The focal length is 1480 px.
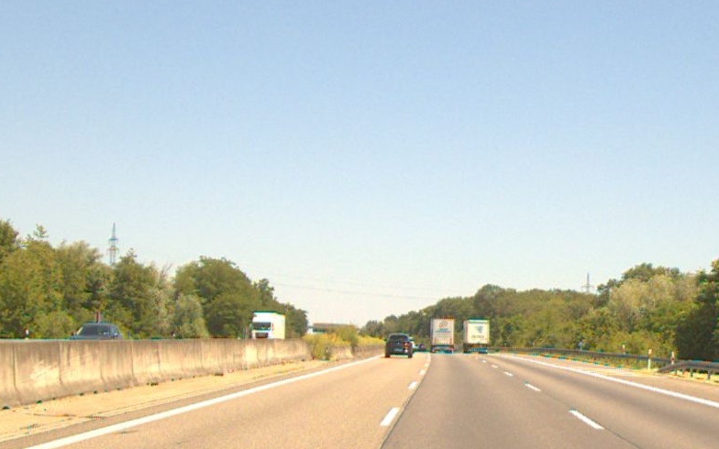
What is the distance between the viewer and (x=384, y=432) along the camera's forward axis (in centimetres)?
2228

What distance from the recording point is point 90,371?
33990 millimetres

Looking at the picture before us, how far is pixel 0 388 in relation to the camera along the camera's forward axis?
27.1 m

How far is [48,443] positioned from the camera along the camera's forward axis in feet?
63.4

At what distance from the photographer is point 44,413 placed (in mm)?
25245

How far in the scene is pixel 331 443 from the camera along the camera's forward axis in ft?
66.4

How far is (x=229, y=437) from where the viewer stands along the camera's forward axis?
20.8 metres

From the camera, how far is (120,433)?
834 inches
